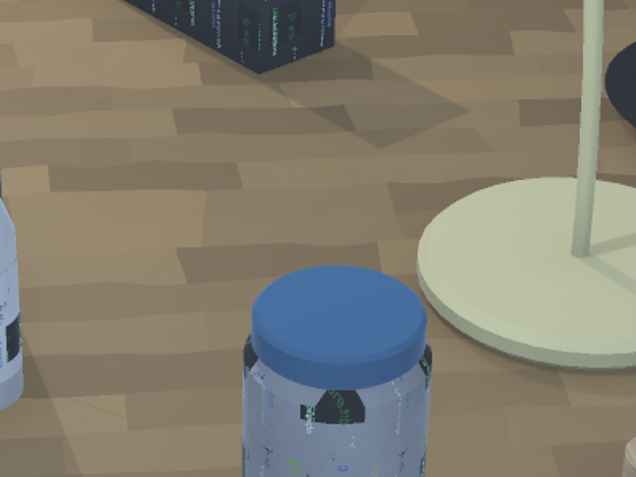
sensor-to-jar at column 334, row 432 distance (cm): 78.0
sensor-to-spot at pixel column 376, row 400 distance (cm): 77.8
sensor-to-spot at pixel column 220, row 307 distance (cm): 106.4
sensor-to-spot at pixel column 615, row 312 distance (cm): 103.7
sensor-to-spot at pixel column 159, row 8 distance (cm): 133.6
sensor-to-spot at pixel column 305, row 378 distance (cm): 77.4
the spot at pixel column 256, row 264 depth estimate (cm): 109.9
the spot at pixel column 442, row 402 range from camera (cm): 100.0
